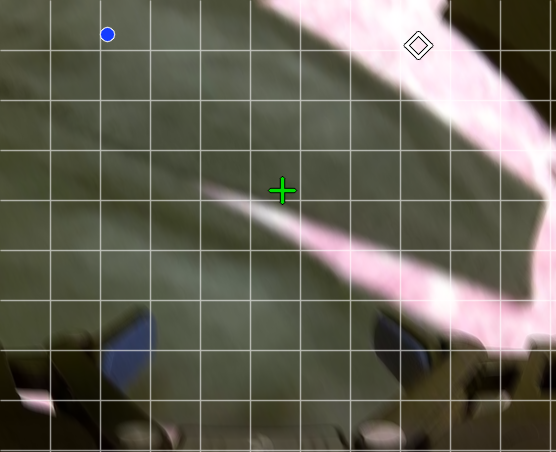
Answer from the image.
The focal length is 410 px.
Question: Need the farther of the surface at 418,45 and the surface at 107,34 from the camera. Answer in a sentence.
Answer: That's the surface at 418,45.

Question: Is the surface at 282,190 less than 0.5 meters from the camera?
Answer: yep

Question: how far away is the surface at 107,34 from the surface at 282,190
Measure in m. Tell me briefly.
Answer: Close to 0.212 meters.

